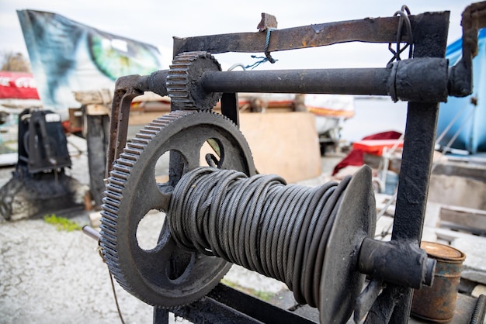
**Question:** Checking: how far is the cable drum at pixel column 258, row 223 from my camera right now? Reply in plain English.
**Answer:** 1022 millimetres from the camera.

